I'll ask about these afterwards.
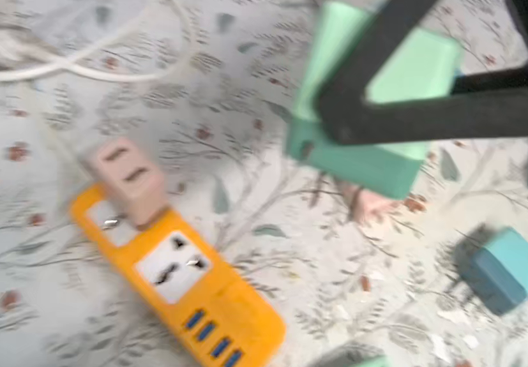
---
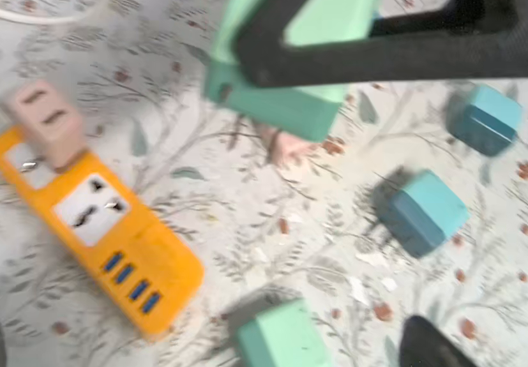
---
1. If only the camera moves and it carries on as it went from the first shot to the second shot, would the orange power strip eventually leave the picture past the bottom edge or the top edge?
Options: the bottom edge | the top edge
the top edge
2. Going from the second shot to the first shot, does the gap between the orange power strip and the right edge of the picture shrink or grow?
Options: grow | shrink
shrink
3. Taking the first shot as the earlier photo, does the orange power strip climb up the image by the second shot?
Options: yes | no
yes
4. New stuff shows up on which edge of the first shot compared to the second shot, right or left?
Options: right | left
left
